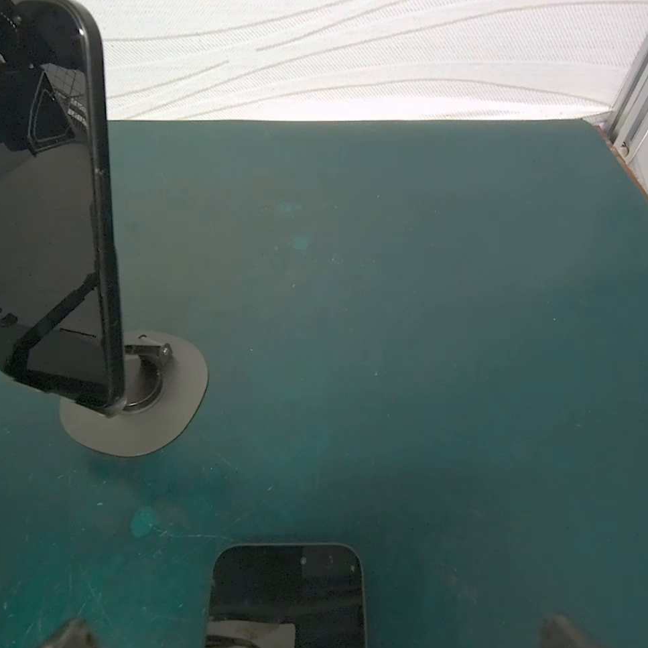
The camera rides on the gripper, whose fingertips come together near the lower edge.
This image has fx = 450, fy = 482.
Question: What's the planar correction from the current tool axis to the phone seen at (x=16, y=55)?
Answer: Left 4.0in, up 4.4in.

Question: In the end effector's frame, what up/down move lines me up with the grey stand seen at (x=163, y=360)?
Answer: Down 1.0in.

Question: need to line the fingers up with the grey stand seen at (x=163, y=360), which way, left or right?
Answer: Left.

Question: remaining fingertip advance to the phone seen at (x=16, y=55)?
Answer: Roughly 5.0in.

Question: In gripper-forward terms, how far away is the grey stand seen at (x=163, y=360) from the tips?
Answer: Roughly 7.8in.

